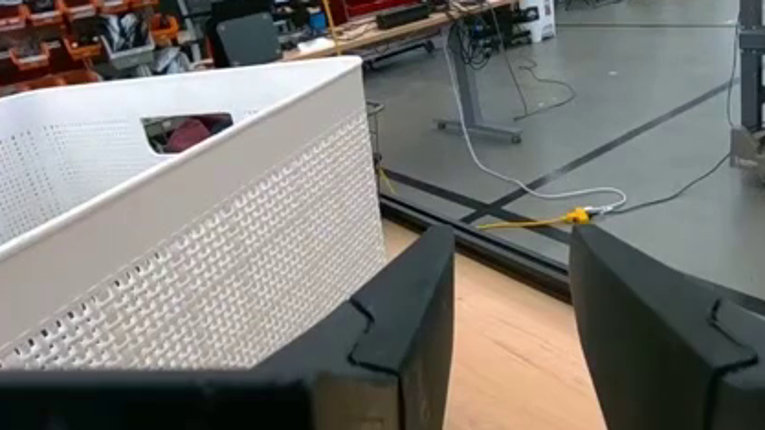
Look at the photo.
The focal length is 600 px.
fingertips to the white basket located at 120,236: 12.5cm
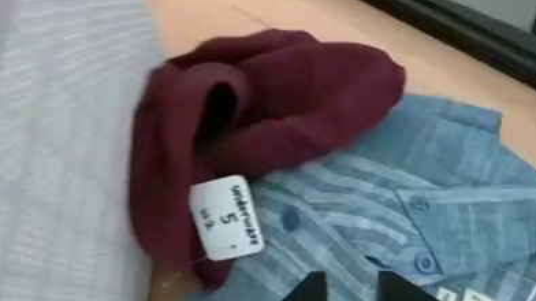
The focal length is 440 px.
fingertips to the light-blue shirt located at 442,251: 16.8cm
